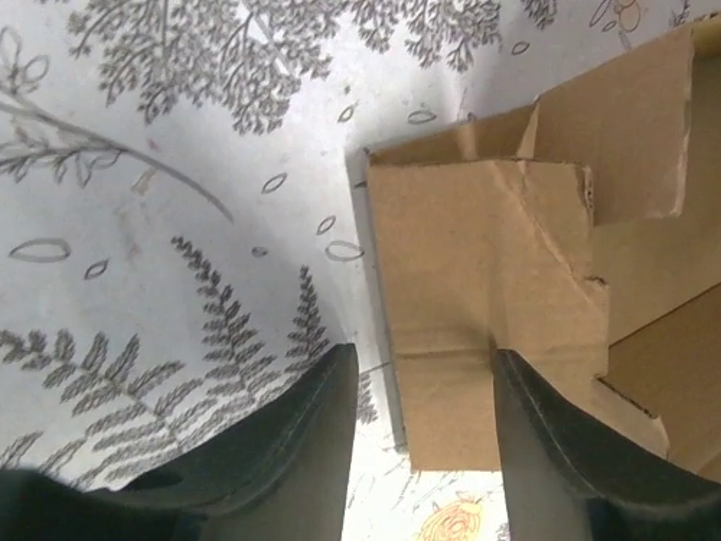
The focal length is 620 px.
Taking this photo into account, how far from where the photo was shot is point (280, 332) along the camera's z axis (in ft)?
0.470

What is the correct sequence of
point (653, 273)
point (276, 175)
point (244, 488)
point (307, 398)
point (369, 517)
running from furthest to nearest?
point (653, 273) → point (369, 517) → point (276, 175) → point (307, 398) → point (244, 488)

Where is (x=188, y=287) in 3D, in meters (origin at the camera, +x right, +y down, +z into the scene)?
(-0.034, 0.004, 0.130)

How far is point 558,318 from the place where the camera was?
0.480ft

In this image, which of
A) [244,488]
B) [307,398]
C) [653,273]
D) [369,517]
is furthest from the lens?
[653,273]

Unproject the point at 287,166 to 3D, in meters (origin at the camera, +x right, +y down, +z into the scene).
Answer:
(-0.015, -0.021, 0.132)

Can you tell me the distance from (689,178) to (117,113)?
177 millimetres

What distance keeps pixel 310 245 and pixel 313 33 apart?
44mm

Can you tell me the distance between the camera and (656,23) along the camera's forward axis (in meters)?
0.172

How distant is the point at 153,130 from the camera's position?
118 millimetres

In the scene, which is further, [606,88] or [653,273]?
[653,273]

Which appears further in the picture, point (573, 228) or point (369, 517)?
point (369, 517)

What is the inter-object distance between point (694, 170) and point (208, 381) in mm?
170

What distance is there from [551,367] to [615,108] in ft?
0.211

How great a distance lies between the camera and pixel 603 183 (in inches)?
5.49

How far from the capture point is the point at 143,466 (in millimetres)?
137

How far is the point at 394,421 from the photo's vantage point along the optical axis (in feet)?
0.554

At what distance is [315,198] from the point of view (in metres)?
0.137

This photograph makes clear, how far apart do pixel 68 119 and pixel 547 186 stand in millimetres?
94

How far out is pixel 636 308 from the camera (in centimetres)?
20.7

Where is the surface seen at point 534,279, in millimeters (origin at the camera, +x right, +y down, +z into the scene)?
(41, 2, 142)

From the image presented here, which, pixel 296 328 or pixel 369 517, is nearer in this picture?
pixel 296 328

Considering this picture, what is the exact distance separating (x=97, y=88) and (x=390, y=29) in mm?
59
